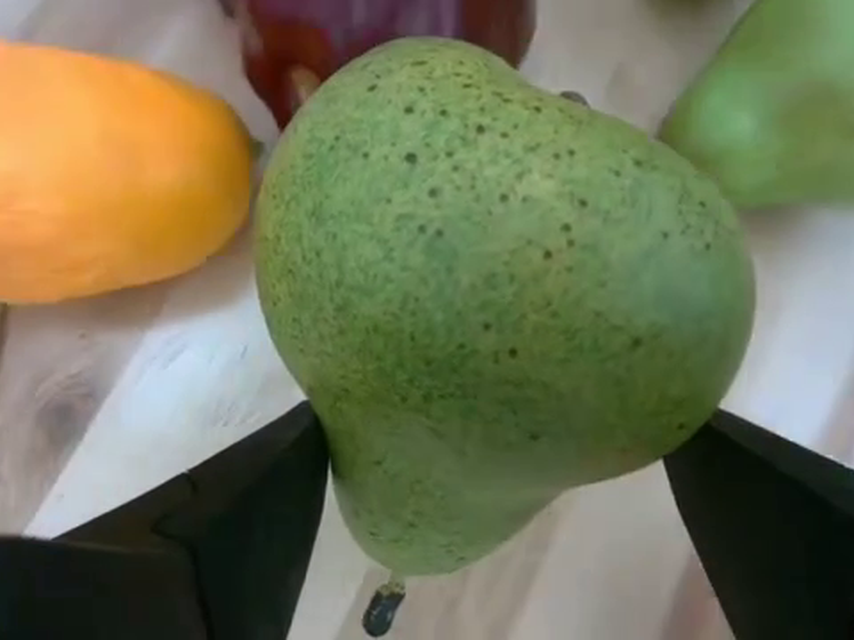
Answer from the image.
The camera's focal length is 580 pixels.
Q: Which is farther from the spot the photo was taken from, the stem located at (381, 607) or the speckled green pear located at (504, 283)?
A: the stem
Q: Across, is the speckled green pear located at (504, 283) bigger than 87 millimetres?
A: no
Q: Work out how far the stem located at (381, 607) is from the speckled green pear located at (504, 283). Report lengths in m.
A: ~0.131 metres
